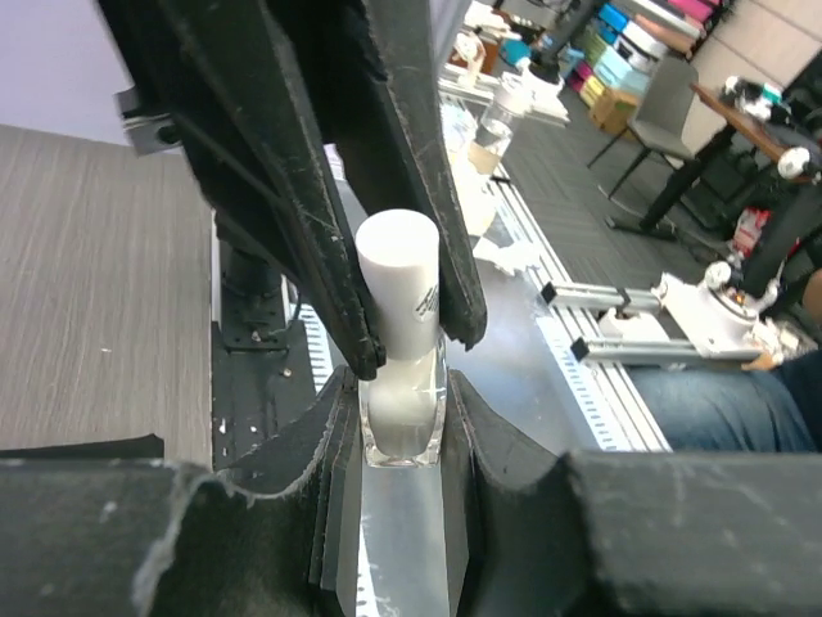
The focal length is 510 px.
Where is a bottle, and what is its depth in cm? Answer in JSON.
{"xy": [511, 102], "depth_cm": 85.6}
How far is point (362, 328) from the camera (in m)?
0.10
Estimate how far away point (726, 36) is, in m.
3.68
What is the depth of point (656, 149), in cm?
284.7
